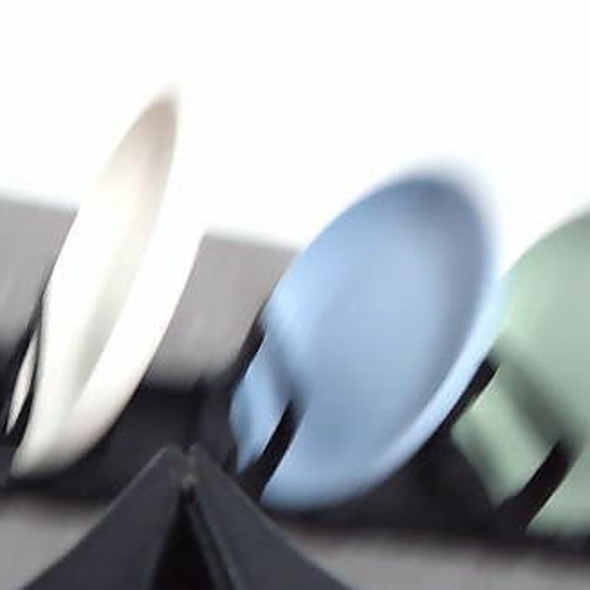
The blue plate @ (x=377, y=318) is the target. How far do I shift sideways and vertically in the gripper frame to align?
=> 113 millimeters to the right; 100 millimeters down.
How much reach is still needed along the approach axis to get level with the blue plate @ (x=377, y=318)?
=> About 337 millimeters.
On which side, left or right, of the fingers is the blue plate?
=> Right.
